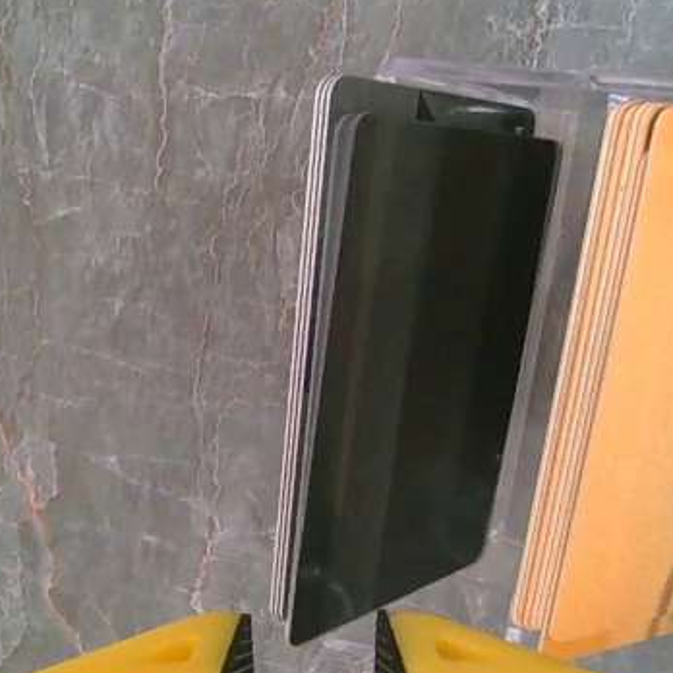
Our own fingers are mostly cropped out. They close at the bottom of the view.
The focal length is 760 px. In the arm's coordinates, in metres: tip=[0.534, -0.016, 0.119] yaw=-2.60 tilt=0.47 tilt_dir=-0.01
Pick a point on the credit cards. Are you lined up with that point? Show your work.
Credit cards: at (418, 381)
Where the gripper would land: (407, 520)
Gap right in the image ≈ 0.002 m
Gap up in the image ≈ 0.025 m
Image right, in the arm's axes = (cos(yaw), sin(yaw)) = (cos(-2.60), sin(-2.60)) = (-0.857, -0.516)
Image up, in the arm's axes = (-sin(yaw), cos(yaw)) = (0.516, -0.857)
Move = gap right × image right + gap up × image up = 0.002 × (-0.857, -0.516) + 0.025 × (0.516, -0.857) = (0.011, -0.022) m
Goal = tip + move = (0.534, -0.016) + (0.011, -0.022) = (0.545, -0.038) m
Length of the move = √(0.011² + (-0.022)²) = 0.025 m
Lined up (within 0.02 m)? 0.025 ≥ 0.02, so no
